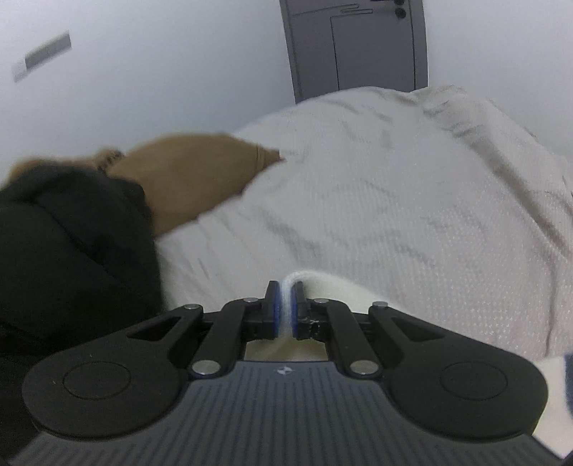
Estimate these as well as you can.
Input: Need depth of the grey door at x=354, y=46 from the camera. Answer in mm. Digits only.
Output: 1165
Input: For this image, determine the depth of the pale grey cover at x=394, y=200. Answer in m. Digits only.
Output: 0.281
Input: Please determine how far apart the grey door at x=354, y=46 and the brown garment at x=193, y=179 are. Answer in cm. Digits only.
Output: 132.2
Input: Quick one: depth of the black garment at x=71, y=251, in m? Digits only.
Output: 0.134
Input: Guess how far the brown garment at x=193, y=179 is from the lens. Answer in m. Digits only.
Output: 0.339
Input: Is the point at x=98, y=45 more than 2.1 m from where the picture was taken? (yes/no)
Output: No.
